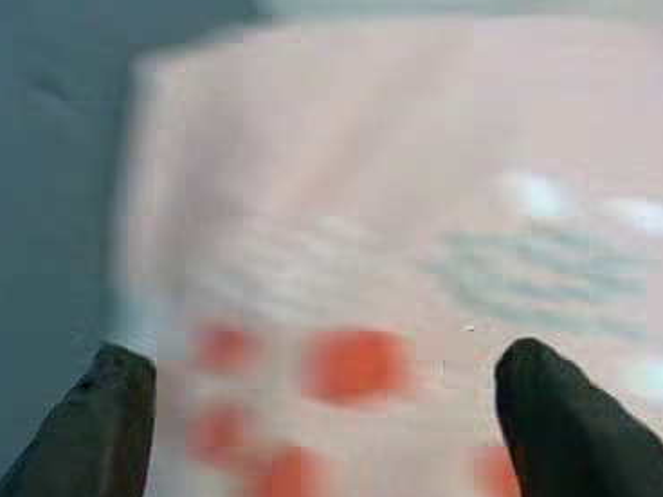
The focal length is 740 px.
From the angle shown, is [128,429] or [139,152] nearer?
[128,429]

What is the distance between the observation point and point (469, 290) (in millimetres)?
222

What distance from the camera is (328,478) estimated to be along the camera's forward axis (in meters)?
0.186

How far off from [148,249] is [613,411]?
0.275 m

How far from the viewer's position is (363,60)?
35.6cm

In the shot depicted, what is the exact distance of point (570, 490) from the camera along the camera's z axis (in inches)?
3.39

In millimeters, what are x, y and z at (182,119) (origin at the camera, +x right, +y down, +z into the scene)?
(-77, -67, 379)

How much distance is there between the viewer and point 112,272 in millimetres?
324

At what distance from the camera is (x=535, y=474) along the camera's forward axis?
9.7 cm

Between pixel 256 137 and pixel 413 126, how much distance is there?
0.072 meters

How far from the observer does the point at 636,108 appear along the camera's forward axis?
0.297 metres

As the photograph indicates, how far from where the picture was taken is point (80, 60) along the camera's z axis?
1.194ft

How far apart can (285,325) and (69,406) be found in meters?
0.151

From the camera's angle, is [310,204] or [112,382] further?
[310,204]

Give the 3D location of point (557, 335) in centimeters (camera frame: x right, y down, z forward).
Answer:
(6.0, 2.4, 20.3)

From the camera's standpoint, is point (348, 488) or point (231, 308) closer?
point (348, 488)

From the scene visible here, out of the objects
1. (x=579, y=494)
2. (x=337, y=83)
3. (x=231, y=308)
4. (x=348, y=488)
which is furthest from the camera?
(x=337, y=83)

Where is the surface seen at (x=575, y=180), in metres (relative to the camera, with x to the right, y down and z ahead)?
(0.080, -0.022, 0.256)

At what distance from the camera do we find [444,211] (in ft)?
0.834

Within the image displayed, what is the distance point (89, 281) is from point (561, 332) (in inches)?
7.62

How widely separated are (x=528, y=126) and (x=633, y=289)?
9.1 centimetres

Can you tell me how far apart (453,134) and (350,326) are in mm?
104

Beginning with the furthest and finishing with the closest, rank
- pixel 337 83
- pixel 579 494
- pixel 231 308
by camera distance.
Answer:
pixel 337 83, pixel 231 308, pixel 579 494
